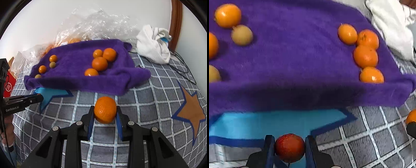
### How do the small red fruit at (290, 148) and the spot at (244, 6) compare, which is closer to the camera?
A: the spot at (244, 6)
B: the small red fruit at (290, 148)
B

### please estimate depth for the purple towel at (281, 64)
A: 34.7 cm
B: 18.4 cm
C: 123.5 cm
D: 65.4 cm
B

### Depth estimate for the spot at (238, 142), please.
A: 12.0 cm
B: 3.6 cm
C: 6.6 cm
A

